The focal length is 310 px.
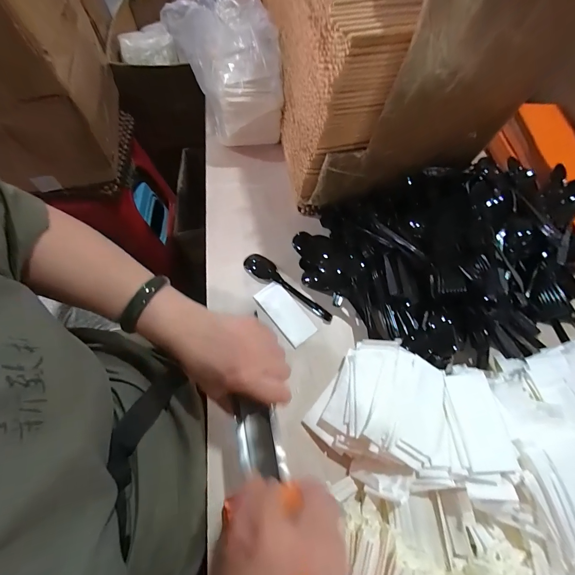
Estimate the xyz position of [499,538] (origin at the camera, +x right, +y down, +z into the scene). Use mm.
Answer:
(221, 262, 327)

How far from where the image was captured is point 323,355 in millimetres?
431

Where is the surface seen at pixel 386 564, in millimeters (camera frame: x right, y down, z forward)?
(97, 272, 307)

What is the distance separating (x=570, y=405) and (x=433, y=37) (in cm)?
39.2

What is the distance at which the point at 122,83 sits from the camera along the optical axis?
0.807 meters

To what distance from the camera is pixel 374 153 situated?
0.389m

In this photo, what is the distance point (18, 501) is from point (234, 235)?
0.383 m

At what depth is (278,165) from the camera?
21.34 inches

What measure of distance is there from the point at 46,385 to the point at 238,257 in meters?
0.310

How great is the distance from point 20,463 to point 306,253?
35.8 cm

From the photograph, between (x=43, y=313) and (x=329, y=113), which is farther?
(x=329, y=113)

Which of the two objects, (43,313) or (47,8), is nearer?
(43,313)

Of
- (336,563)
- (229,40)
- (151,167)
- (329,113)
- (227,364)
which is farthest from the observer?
(151,167)

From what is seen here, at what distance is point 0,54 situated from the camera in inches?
17.50

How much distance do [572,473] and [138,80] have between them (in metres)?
1.090

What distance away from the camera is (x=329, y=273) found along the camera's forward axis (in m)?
0.454

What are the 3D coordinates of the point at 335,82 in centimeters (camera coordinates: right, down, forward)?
(4.7, -20.0, 30.6)

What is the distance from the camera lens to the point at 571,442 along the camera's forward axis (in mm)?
325

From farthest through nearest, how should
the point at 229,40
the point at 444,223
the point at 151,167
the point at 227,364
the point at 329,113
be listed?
the point at 151,167 > the point at 229,40 > the point at 444,223 > the point at 329,113 > the point at 227,364

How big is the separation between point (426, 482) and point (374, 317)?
0.193 m

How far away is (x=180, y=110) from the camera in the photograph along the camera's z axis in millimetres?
881

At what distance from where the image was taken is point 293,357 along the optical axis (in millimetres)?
428

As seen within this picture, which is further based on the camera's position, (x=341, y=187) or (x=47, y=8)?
(x=47, y=8)
